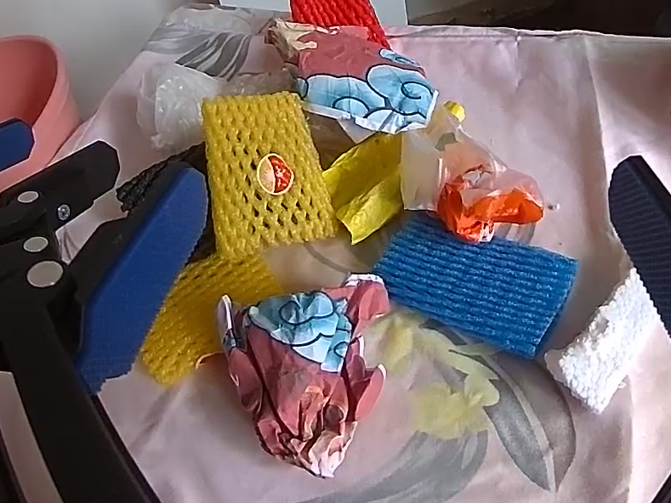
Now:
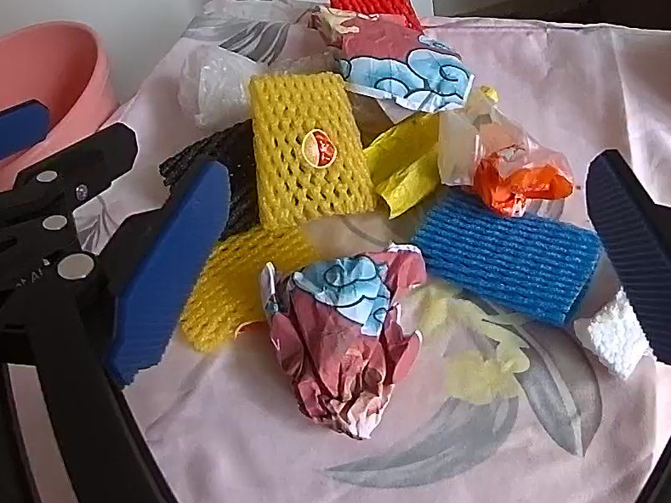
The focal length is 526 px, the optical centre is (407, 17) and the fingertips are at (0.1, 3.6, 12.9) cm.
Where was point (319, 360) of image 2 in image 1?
[278, 399]
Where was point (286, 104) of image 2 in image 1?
[239, 128]
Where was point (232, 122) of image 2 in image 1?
[189, 144]
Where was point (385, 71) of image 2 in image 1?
[344, 90]
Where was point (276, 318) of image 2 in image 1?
[234, 353]
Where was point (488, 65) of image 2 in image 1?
[456, 77]
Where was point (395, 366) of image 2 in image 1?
[357, 402]
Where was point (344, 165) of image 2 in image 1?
[302, 190]
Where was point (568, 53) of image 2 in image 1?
[540, 63]
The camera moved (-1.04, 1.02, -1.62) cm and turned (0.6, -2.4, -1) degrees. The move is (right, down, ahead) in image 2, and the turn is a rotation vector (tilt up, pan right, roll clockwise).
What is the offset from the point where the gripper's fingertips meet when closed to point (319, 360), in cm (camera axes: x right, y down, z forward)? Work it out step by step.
Match in image 1: (278, 399)
Lens distortion: too large to triangulate
Depth by eye ~ 16.9 cm
Right of the camera ~ -3.4 cm
Down from the camera ~ 13.2 cm
Offset = (right, down, depth) - fingertips = (-3.4, 13.2, 16.9) - (0.1, 3.6, 12.9) = (-3.5, 9.6, 4.0) cm
Would the fingertips close on that exact spot? no
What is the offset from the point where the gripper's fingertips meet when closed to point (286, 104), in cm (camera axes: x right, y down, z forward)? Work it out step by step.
Match in image 1: (239, 128)
Lens distortion: too large to triangulate
Depth by eye ~ 26.0 cm
Right of the camera ~ -6.2 cm
Down from the camera ~ 4.4 cm
Offset = (right, down, depth) - fingertips = (-6.2, 4.4, 26.0) - (0.1, 3.6, 12.9) = (-6.3, 0.8, 13.1) cm
Would the fingertips close on that exact spot? no
